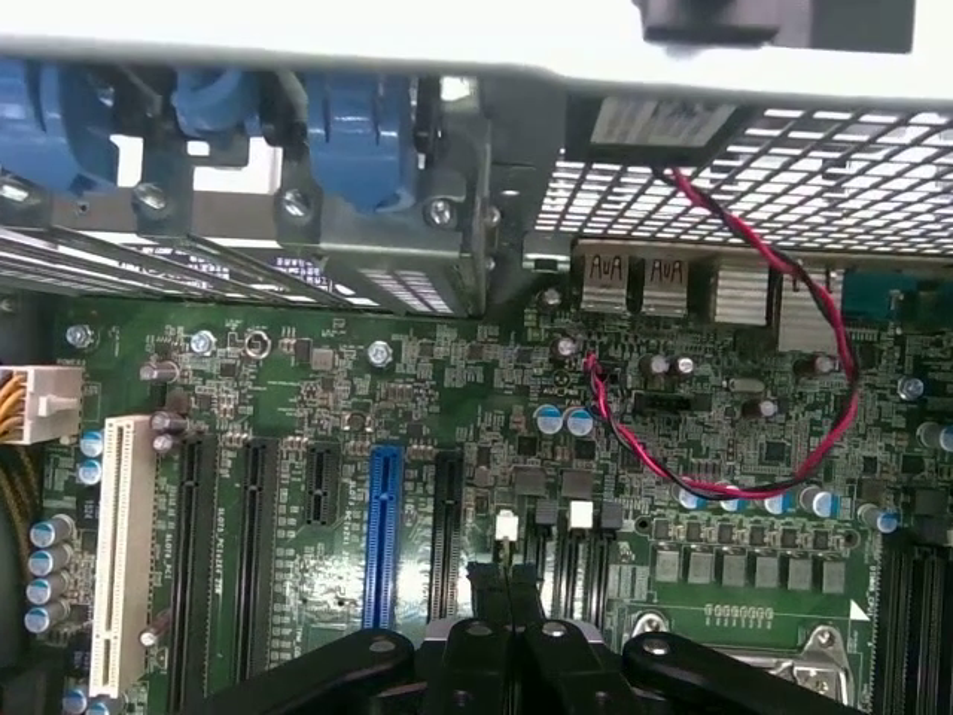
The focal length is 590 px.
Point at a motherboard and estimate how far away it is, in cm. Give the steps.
Position in the image: (325, 462)
Edge pixels: (45, 505), (910, 517)
Span in the image = sqrt((910 - 45)^2 + (517 - 505)^2) = 865 px
Physical span ≈ 28.1 cm
Distance = focal length * physical span / span in the image = 590 * 28.1 / 865 = 19.2 cm
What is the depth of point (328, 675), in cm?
8.9
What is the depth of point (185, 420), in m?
0.190
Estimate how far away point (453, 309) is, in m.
0.168
